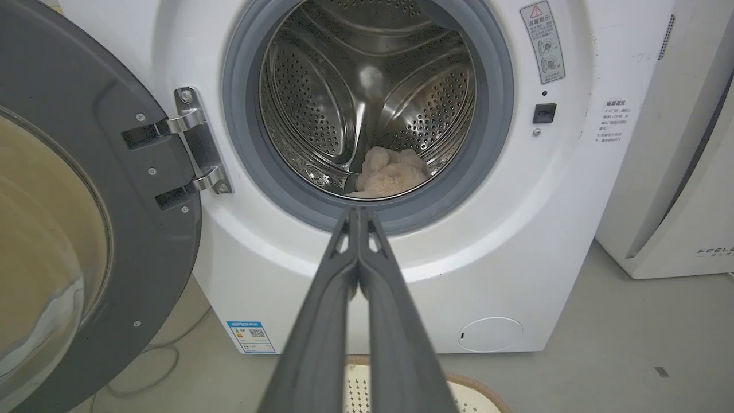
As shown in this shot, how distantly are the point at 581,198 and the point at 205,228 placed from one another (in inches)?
20.06

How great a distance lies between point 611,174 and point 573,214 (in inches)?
2.50

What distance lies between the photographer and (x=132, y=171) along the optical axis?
28.7 centimetres

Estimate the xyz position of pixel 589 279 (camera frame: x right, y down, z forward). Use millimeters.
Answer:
(563, 197, 679)

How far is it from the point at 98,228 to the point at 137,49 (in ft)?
0.633

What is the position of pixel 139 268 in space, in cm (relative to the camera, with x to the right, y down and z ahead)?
(-25.9, 7.9, 31.9)

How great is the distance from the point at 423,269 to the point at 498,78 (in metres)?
0.281

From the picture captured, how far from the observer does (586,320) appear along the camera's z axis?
59.1 centimetres

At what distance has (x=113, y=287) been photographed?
306mm

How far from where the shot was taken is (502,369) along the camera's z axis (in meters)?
0.531

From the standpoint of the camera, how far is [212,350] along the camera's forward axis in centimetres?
62.8

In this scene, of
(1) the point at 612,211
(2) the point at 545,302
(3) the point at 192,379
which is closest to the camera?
(2) the point at 545,302

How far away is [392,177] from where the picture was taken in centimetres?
54.7

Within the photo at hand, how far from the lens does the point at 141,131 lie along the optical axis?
293 millimetres

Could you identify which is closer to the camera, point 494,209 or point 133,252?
point 133,252

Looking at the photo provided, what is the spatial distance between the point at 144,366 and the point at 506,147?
2.762ft

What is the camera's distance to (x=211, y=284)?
469mm

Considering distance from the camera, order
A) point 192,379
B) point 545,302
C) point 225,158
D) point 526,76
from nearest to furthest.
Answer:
point 526,76 < point 225,158 < point 545,302 < point 192,379

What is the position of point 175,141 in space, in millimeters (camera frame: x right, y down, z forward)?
(-213, -66, 314)

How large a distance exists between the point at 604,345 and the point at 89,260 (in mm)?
844

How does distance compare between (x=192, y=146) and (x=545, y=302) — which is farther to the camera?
(x=545, y=302)

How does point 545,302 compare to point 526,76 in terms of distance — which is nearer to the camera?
point 526,76

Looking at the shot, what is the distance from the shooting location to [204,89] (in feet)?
1.063
